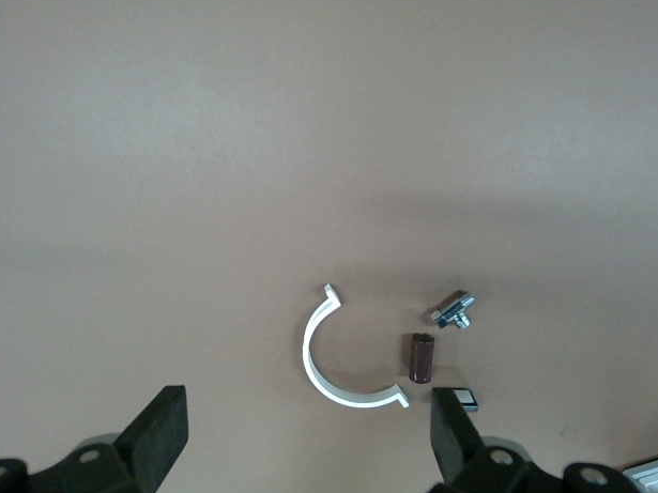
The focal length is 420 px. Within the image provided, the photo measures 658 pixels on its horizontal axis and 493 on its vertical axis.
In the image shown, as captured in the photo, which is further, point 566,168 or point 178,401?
point 566,168

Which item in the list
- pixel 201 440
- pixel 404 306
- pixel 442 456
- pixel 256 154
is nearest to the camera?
pixel 442 456

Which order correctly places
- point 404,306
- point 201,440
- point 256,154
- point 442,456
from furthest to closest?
point 201,440, point 404,306, point 256,154, point 442,456

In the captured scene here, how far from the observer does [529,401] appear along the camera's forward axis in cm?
58.0

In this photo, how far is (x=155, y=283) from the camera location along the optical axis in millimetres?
539

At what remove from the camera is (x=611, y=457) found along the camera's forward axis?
60.0 cm

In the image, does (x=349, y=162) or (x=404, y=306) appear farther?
(x=404, y=306)

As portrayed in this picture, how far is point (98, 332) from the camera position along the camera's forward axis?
1.809ft

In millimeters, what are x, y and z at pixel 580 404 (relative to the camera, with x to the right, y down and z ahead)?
(362, 228, 582)

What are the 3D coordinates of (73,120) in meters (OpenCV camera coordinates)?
(-0.305, -0.150, 0.497)

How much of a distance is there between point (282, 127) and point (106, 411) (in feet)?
1.502

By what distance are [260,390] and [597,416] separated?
0.487m

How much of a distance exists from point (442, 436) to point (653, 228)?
0.555m

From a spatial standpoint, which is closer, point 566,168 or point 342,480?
point 566,168

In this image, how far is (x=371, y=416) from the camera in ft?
1.906

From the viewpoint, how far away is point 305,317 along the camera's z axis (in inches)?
21.66

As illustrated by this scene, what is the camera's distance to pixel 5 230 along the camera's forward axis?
1.716ft

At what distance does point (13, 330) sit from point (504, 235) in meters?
0.658

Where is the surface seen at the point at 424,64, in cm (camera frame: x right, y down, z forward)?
(11.2, -21.4, 48.9)

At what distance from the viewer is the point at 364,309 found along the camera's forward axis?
0.549 meters

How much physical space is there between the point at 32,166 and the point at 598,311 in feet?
2.471

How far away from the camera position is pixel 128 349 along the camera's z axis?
557 millimetres

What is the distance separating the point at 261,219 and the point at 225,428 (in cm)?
30.3
